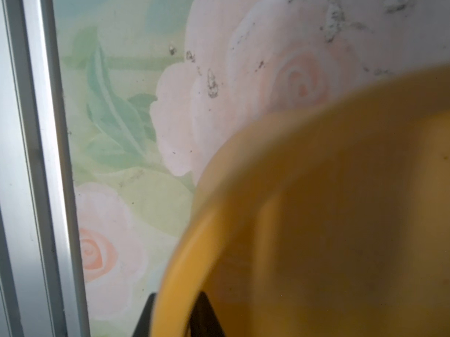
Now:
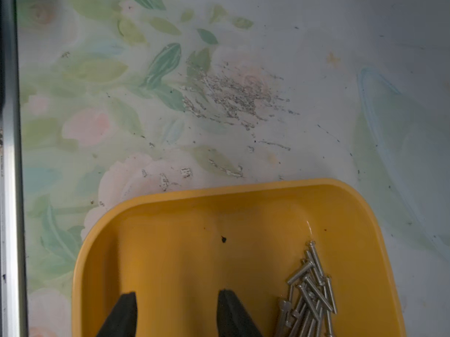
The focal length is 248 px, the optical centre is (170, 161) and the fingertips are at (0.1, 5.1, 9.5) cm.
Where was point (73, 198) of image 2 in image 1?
[139, 39]
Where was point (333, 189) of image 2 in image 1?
out of view
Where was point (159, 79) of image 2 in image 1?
out of view
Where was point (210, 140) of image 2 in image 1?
out of view
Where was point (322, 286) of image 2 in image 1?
out of view
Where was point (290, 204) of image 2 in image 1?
out of view
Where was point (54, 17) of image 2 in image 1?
out of view
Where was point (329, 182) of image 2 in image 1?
out of view
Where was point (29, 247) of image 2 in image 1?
[70, 118]
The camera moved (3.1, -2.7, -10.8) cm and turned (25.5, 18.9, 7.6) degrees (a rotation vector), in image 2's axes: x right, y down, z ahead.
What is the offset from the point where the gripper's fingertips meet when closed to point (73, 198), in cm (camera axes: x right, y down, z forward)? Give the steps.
Match in image 1: (139, 39)
Lens distortion: small, but non-square pixels can throw off triangulation
Depth ≈ 22.0 cm
Right of the camera ≈ -8.6 cm
Down from the camera ≈ 3.1 cm
From the fingertips = (right, down, depth) - fingertips = (-8.6, 3.1, 22.0) - (0.1, 5.1, 9.5) = (-8.7, -2.0, 12.5) cm
Would closing now pinch that exact spot? no
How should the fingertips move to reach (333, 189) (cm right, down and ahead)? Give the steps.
Match in image 1: out of view, so can't triangulate
Depth ≈ 22.4 cm
Right of the camera ≈ 14.7 cm
Down from the camera ≈ 2.3 cm
From the fingertips = (right, down, depth) - fingertips = (14.7, 2.3, 22.4) - (0.1, 5.1, 9.5) = (14.6, -2.8, 12.9) cm
Would closing now pinch that exact spot? no
